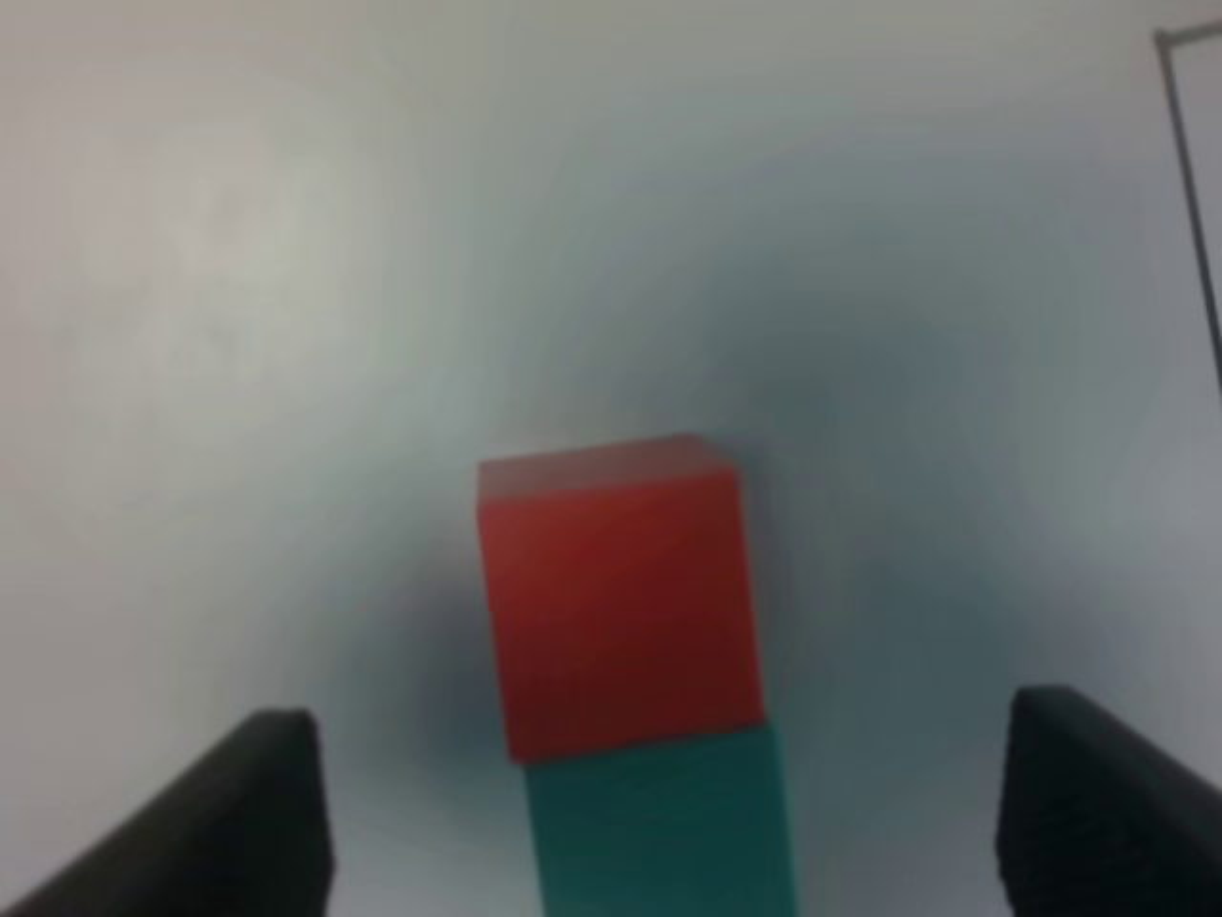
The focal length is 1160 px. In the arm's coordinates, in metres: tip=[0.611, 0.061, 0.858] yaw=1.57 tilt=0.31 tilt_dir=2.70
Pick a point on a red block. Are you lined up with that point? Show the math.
Red block: at (615, 593)
Where the gripper would land: (562, 605)
Gap right in the image ≈ 0.009 m
Gap up in the image ≈ 0.002 m
Image right, in the arm's axes = (cos(yaw), sin(yaw)) = (cos(1.57), sin(1.57)) = (0.001, 1.000)
Image up, in the arm's axes = (-sin(yaw), cos(yaw)) = (-1.000, 0.001)
Move = gap right · image right + gap up · image up = 0.009 · (0.001, 1.000) + 0.002 · (-1.000, 0.001) = (-0.002, 0.009) m
Target = tip + move = (0.611, 0.061) + (-0.002, 0.009) = (0.609, 0.070) m
Length of the move = √((-0.002)² + 0.009²) = 0.009 m
Lined up (within 0.02 m)? 0.009 < 0.02, so yes
